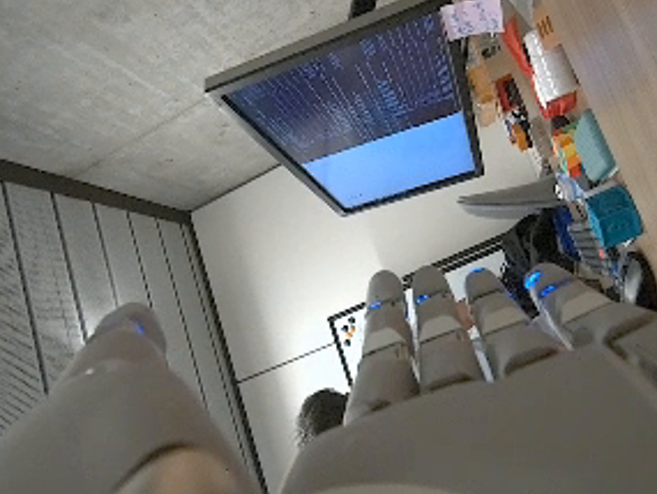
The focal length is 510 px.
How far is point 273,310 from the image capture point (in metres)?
2.57

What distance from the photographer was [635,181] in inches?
18.68

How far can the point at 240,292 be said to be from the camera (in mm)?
2638

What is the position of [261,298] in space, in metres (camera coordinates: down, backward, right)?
(0.244, -2.598, -0.334)

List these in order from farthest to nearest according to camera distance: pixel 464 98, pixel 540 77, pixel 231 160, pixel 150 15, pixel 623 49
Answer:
pixel 231 160, pixel 150 15, pixel 464 98, pixel 540 77, pixel 623 49

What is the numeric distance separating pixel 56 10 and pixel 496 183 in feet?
5.74

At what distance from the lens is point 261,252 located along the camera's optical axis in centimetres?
263.2

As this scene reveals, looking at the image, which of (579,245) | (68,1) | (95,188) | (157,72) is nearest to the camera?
(579,245)

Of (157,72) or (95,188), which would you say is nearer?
(157,72)

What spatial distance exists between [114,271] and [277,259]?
2.588ft

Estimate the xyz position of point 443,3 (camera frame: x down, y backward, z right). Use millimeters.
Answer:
(-296, -678, 154)

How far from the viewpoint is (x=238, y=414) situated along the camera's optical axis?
249.8 cm

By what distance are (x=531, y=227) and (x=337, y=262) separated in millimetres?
1054

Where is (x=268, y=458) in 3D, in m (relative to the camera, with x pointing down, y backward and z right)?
(0.934, -2.448, -0.284)

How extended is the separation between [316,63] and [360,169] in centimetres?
39.2

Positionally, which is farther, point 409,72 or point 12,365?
point 12,365

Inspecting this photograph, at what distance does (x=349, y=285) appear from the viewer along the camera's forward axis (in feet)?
8.05

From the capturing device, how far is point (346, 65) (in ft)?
2.51

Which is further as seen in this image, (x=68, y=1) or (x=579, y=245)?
(x=68, y=1)

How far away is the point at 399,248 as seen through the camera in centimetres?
237.7

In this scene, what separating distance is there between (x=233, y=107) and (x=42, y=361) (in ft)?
4.17

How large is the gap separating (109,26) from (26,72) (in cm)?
28.2

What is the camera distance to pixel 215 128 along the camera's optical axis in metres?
2.12
